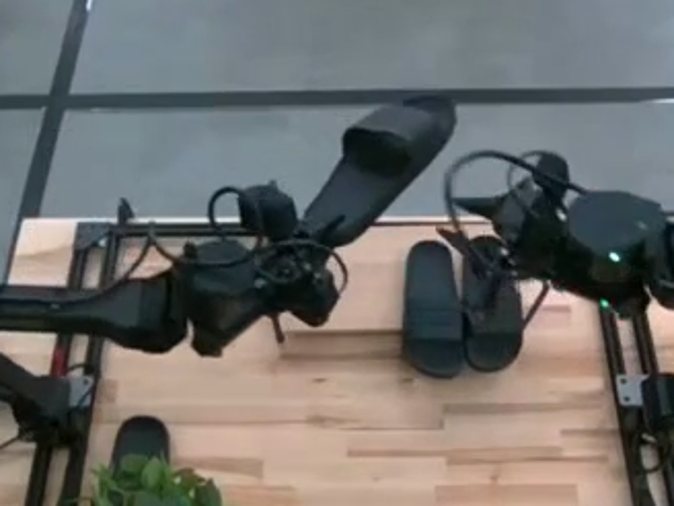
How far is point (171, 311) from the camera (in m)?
0.644
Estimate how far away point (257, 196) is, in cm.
66.0
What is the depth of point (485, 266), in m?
0.665
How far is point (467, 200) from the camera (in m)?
0.705
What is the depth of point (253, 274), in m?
0.685
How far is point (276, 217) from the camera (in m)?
0.657
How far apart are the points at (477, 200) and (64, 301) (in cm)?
44.0
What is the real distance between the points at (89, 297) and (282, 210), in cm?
21.6
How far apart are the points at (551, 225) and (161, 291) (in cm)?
39.1
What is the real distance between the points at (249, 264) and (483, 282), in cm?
24.3
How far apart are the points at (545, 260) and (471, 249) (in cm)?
8.0
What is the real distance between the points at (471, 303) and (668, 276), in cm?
17.4
